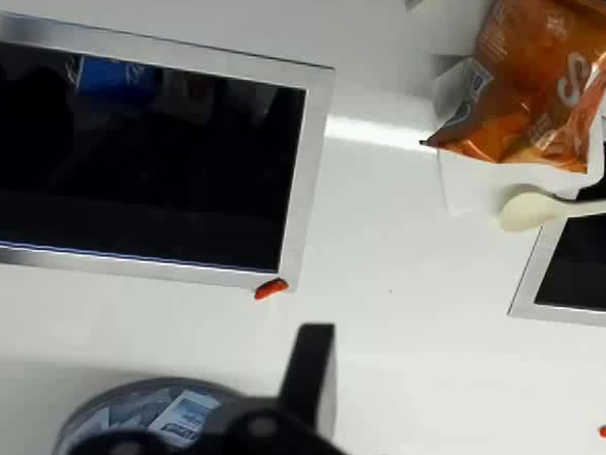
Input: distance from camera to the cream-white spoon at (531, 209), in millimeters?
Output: Roughly 571 millimeters.
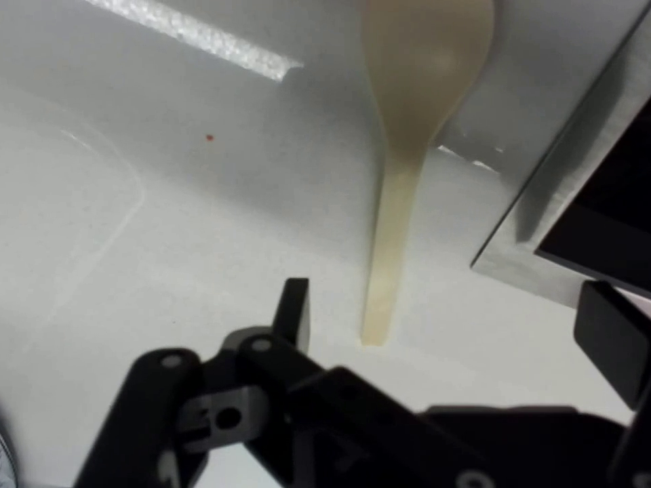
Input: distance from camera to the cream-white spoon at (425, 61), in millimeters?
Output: Roughly 150 millimeters.
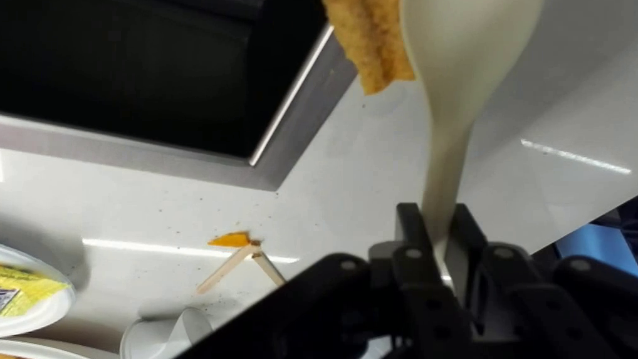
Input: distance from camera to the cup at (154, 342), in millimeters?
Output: Roughly 310 millimeters.
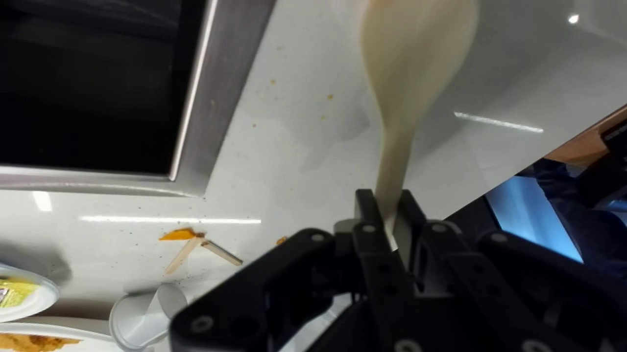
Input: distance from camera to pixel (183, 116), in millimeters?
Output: Roughly 141 millimeters.
